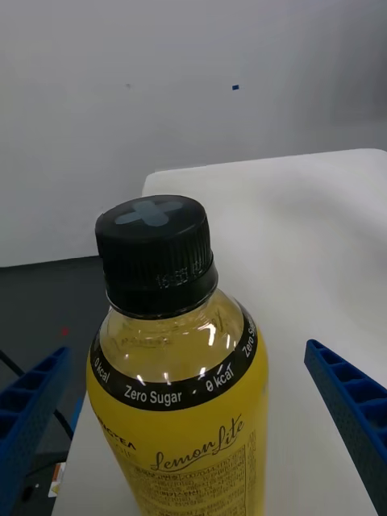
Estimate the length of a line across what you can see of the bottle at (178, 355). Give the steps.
Physical size ~ 5.6 cm
Edge pixels: (89, 355), (266, 355)
Apparent size = 266 - 89 = 177 px
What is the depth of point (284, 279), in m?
0.390
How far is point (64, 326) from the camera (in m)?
1.453
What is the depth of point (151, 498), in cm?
10.7
